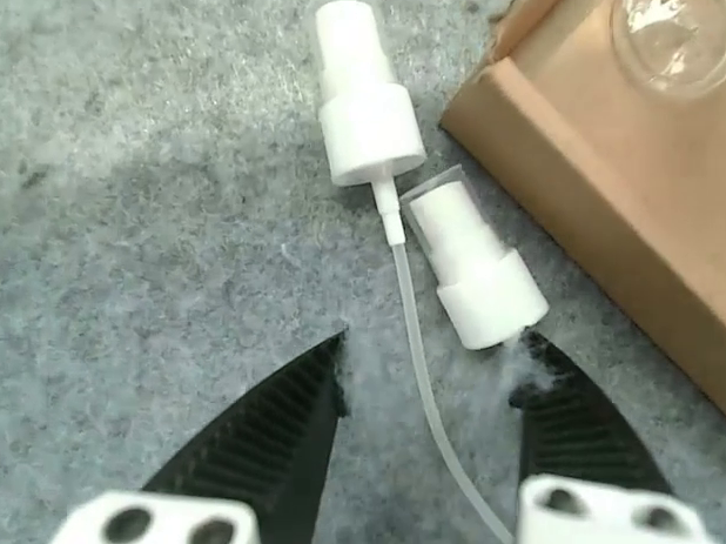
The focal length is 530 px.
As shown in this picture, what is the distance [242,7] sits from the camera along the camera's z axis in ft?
0.45

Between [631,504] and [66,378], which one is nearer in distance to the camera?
[631,504]

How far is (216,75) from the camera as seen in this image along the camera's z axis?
0.14m

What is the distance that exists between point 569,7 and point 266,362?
5.03 inches

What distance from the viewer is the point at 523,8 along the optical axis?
10.7 centimetres

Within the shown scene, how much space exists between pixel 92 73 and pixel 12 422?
8.7 centimetres

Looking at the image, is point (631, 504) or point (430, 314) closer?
point (631, 504)

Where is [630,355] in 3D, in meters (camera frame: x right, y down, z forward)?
(0.077, 0.024, 0.153)

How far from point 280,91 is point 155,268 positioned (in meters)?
0.06

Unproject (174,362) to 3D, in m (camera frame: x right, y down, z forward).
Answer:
(-0.047, 0.023, 0.134)

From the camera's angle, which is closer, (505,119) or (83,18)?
(505,119)

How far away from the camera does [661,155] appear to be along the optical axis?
0.502 ft

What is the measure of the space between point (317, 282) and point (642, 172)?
0.321ft

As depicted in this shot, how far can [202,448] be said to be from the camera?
93mm

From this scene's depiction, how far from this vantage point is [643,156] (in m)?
0.15

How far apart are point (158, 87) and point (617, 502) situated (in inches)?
5.17

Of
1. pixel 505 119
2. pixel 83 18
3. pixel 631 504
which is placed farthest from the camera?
pixel 83 18

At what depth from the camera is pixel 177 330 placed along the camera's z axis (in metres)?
0.14

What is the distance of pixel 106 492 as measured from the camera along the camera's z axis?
13.2 cm

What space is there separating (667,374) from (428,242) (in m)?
0.08

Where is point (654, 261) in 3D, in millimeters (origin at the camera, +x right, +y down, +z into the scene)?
(62, -2, 112)

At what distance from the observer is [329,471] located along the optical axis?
5.52 inches

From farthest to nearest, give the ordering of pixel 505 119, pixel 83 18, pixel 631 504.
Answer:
pixel 83 18 > pixel 505 119 > pixel 631 504
